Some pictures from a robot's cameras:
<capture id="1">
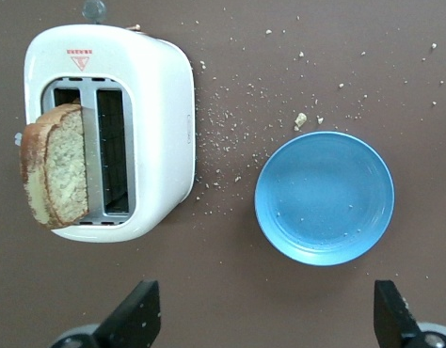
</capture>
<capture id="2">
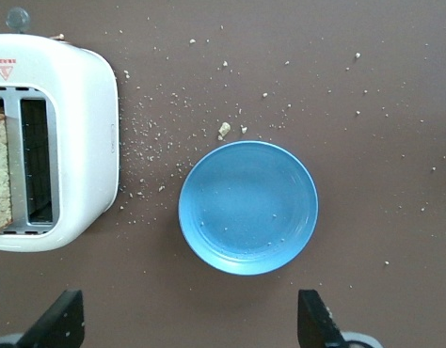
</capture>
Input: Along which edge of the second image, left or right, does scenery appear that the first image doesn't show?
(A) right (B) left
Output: (A) right
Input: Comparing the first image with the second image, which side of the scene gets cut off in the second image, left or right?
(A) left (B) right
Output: (A) left
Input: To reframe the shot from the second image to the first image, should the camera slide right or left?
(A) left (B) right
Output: (A) left
